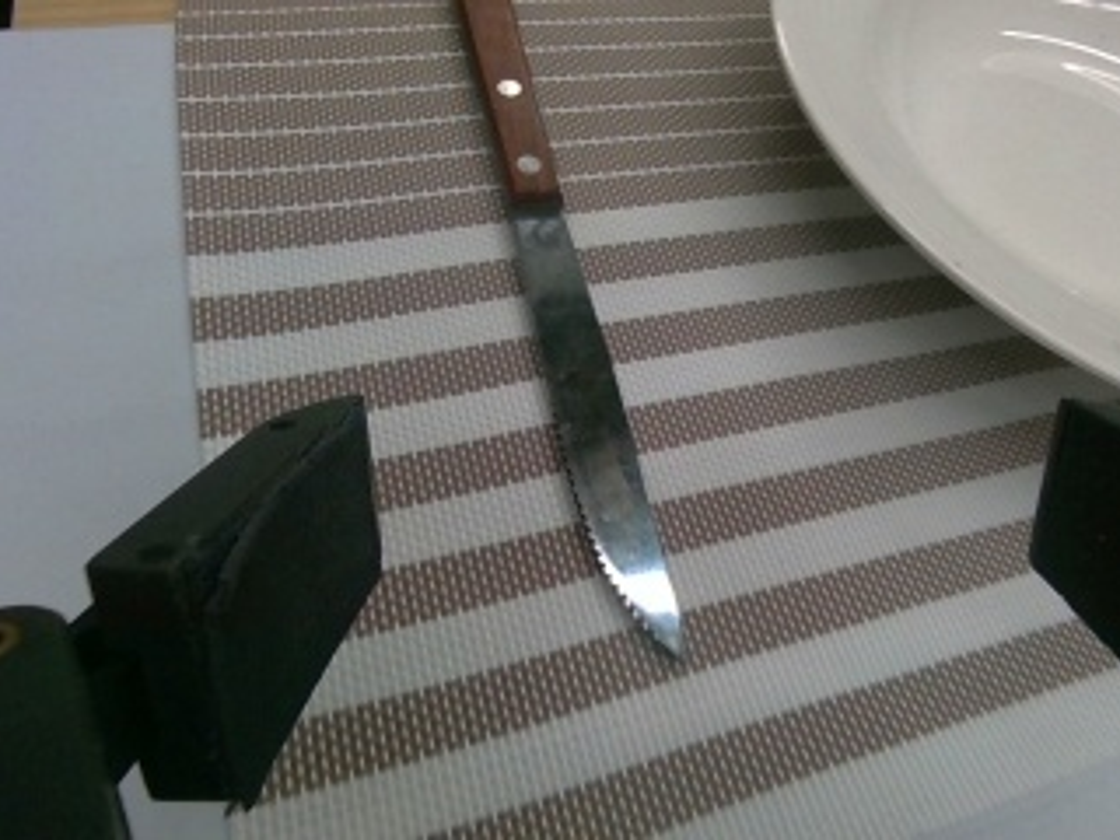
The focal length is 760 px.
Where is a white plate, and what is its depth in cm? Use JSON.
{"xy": [1107, 148], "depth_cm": 22.8}
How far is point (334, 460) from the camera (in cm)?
8.2
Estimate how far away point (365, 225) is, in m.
0.179
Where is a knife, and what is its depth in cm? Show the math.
Position in the image: (603, 467)
Edge pixels: (539, 337), (596, 321)
Size in the image = sqrt((596 - 539)^2 + (337 - 321)^2) = 59 px
Real size: about 1.3 cm
Distance = focal length * real size / size in the image = 760 * 1.3 / 59 = 16.7 cm
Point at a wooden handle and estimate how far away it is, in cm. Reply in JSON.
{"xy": [509, 89], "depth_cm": 19.5}
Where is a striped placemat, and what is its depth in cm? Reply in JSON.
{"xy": [897, 691], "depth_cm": 14.4}
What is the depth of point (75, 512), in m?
0.138
